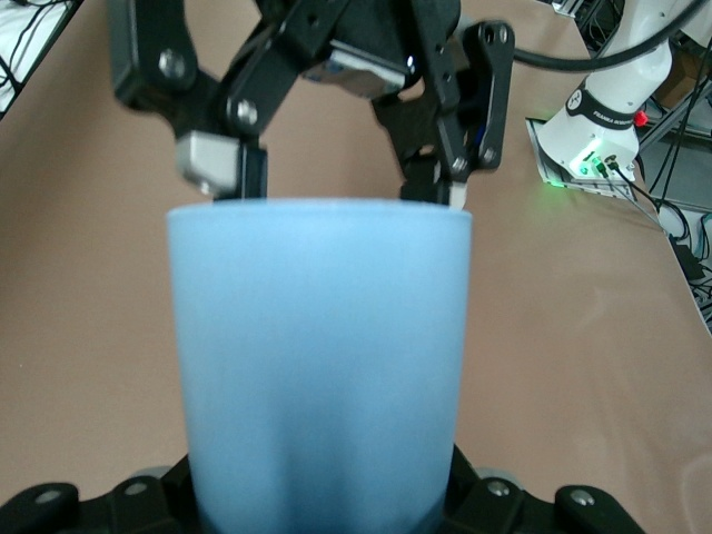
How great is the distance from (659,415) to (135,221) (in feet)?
2.69

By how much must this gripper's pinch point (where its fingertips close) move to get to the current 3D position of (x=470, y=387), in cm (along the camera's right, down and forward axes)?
(16.4, 9.9, 43.4)

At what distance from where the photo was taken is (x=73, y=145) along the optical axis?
640mm

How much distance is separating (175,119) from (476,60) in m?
0.14

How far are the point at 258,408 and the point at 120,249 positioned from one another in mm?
579

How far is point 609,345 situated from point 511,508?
70.1 centimetres

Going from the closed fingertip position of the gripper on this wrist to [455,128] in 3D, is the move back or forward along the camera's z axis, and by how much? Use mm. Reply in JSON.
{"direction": "forward", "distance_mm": 22}

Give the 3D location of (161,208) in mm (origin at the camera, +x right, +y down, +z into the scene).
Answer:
(-287, -92, 622)

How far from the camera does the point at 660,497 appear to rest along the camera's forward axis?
57.9 centimetres

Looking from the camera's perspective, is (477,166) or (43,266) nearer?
(477,166)

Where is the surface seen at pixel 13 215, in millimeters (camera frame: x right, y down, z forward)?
(-456, -75, 564)

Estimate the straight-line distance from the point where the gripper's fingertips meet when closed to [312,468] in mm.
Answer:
81

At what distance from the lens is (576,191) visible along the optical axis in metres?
0.88

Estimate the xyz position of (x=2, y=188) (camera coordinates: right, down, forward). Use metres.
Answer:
(-0.482, -0.113, 0.578)

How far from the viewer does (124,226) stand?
59.3 centimetres

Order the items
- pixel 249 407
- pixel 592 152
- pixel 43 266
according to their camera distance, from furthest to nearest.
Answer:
pixel 592 152 > pixel 43 266 > pixel 249 407

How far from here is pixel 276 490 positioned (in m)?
0.09

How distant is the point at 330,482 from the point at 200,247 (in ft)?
0.18

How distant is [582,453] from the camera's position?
23.07 inches

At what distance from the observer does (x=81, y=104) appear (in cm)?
68.3

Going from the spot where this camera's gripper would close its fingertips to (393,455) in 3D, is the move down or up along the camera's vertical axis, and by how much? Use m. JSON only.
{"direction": "up", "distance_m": 0.023}

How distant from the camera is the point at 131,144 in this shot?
26.23 inches

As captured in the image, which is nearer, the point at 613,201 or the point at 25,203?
the point at 25,203

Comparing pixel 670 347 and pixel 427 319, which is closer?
pixel 427 319

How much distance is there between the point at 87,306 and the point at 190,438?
52.2cm

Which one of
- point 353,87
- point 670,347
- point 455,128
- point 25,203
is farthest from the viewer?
point 670,347

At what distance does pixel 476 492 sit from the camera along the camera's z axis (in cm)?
10.8
